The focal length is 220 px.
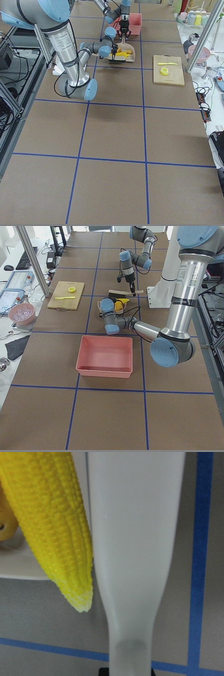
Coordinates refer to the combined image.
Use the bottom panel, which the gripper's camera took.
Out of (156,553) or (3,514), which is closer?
(156,553)

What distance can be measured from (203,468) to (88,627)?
17.4cm

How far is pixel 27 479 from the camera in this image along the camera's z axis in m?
0.11

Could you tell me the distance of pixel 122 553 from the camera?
9.7 centimetres

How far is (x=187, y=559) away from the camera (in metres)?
0.17

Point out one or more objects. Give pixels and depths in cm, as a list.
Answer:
- brush handle (135, 545): 9.6 cm
- corn (47, 526): 12.1 cm

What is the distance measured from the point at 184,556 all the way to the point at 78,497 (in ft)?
0.32

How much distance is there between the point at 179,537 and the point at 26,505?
0.11 meters

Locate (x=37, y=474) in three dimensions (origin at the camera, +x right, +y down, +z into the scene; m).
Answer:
(-0.038, -0.046, 0.110)

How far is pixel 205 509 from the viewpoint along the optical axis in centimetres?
15.7

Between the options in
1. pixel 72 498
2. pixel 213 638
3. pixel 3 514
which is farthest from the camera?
pixel 213 638

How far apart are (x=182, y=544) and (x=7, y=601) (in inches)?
7.77

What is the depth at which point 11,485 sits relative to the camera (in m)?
0.12

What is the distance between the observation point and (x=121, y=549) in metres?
0.10

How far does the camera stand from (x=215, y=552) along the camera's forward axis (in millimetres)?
164

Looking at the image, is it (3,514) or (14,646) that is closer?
(3,514)

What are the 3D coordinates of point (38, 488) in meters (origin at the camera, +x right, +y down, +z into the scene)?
(-0.039, -0.040, 0.113)

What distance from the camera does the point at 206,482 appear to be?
0.496 feet
